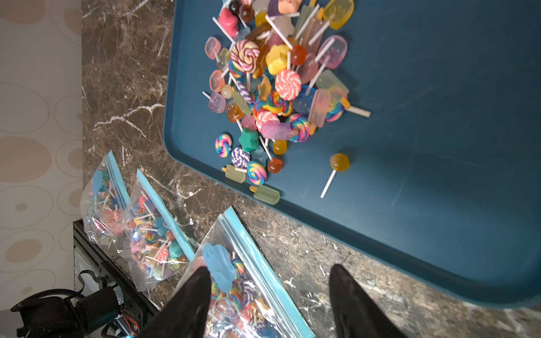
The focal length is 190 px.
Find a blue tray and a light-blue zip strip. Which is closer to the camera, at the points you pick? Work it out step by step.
Blue tray: pixel (432, 202), depth: about 13.4 cm
Light-blue zip strip: pixel (155, 197), depth: about 29.1 cm
Depths: 13.4 < 29.1
Closer to the camera: blue tray
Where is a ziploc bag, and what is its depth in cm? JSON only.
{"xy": [252, 309], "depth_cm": 22.4}
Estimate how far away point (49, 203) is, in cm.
50.4
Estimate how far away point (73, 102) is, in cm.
50.2
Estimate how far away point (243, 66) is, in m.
0.178
